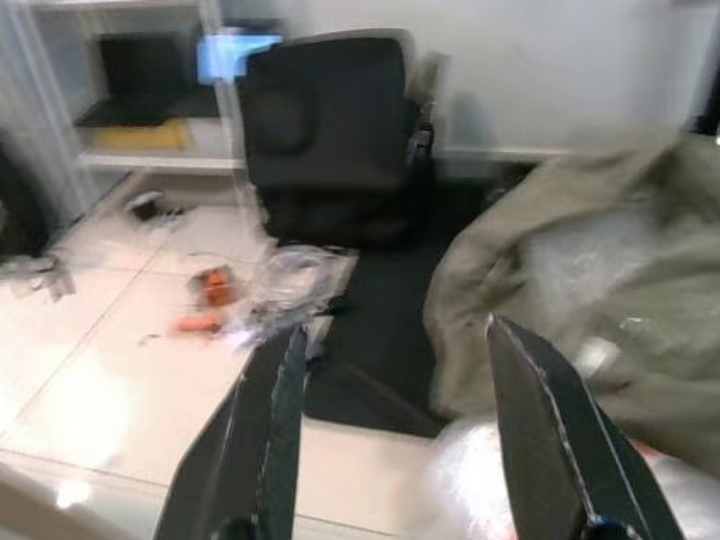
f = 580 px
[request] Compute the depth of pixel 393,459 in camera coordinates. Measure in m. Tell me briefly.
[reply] The picture puts pixel 393,459 at a depth of 0.996 m.
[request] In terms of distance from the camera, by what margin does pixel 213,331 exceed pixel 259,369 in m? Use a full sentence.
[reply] The camera's distance to pixel 213,331 is greater than its distance to pixel 259,369 by 1.182 m.
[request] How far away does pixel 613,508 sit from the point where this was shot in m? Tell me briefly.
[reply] From the lens, pixel 613,508 is about 0.069 m away.
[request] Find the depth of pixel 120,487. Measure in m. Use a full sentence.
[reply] Relative to the camera, pixel 120,487 sits at a depth of 0.999 m.
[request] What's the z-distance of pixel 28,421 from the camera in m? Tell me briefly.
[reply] The camera is separated from pixel 28,421 by 1.123 m.
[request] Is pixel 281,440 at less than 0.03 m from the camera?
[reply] No.
